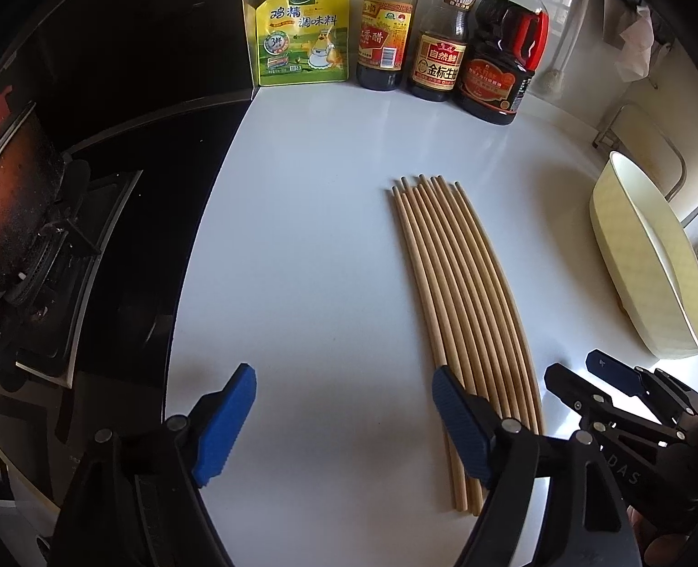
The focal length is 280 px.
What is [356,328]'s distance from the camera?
0.553 feet

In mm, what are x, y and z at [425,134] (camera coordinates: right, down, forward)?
(85, -167, 272)

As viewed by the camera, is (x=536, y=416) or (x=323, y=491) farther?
(x=536, y=416)

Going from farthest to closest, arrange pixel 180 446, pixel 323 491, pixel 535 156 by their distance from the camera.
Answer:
pixel 535 156
pixel 323 491
pixel 180 446

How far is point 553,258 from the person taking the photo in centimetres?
20.9

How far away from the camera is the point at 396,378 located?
156 millimetres

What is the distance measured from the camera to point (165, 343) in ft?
0.504

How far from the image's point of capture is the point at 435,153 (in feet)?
0.839

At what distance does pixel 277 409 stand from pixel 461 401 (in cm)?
10.3

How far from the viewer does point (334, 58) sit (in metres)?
0.292

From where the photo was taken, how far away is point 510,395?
150 mm

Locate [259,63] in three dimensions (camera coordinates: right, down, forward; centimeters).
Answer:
(-12.1, -30.7, 28.5)

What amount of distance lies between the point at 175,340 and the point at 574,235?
38.0cm

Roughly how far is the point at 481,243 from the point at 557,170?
0.242 metres

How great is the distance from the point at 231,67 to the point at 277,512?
0.446 metres

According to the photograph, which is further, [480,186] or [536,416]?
[480,186]

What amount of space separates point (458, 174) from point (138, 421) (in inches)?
13.19

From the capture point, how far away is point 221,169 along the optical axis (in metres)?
0.227

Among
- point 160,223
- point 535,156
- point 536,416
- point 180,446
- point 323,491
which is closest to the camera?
point 180,446

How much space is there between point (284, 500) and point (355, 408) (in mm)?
70

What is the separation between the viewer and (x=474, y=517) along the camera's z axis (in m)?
0.115

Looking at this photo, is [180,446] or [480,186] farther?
[480,186]

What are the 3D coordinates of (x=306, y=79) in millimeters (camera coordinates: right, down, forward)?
(-58, -286, 310)
